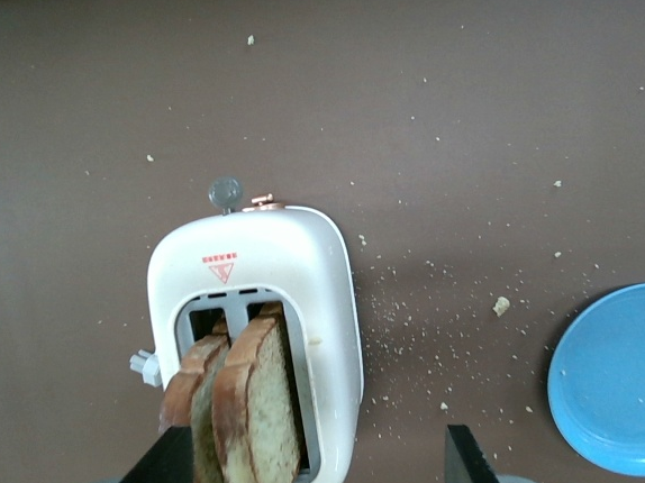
If you had to point to where the blue plate at (629, 379) is, would you point right or left of centre?
Answer:
right
If the image were mistakenly rotated a full 360 degrees, which side of centre would the blue plate at (629, 379) land on, left or right?
Answer:
right
